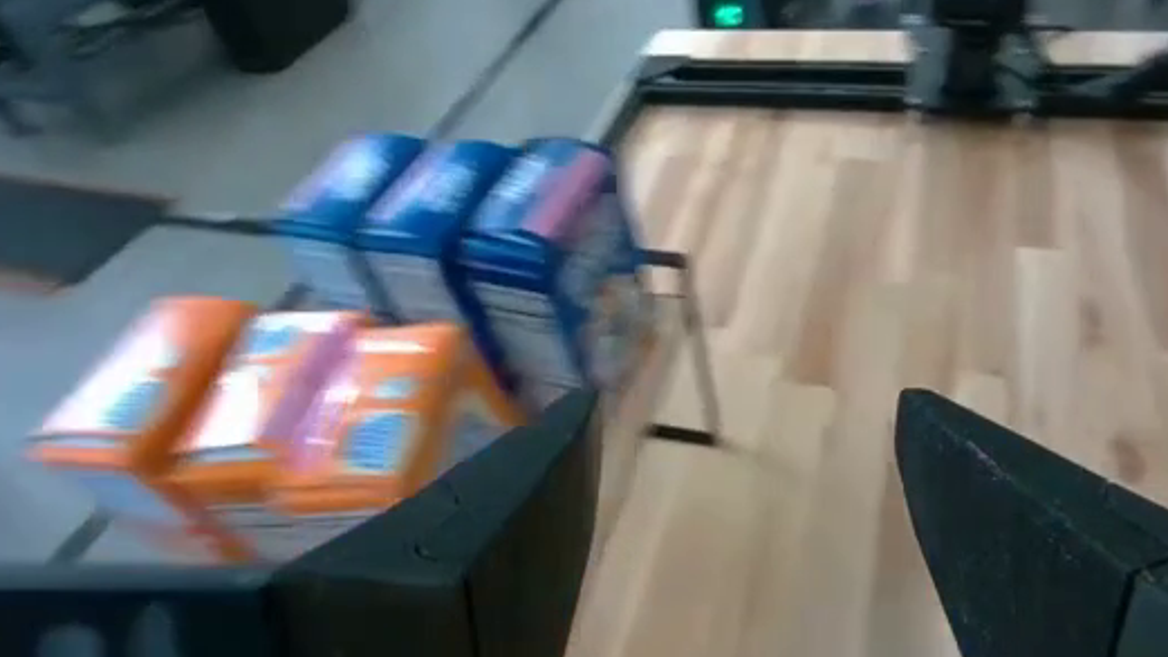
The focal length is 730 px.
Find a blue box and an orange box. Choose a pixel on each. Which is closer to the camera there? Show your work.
Blue box: at (550, 247), depth ≈ 28.3 cm
Orange box: at (108, 436), depth ≈ 23.4 cm
Compare the depths: 23.4 < 28.3
Answer: orange box
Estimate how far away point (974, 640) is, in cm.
8.4
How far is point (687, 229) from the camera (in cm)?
69.3
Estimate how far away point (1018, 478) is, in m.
0.076
